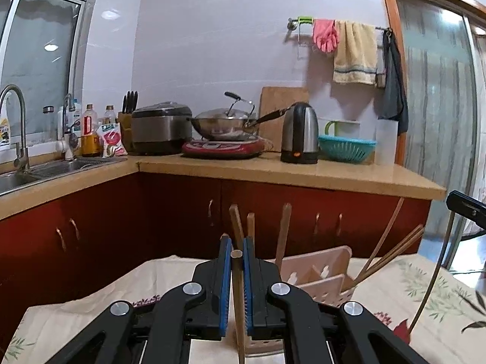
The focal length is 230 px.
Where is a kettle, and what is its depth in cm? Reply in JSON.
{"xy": [300, 124], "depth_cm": 78.4}
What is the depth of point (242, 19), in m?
1.12
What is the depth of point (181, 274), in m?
0.51
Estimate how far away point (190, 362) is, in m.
0.27
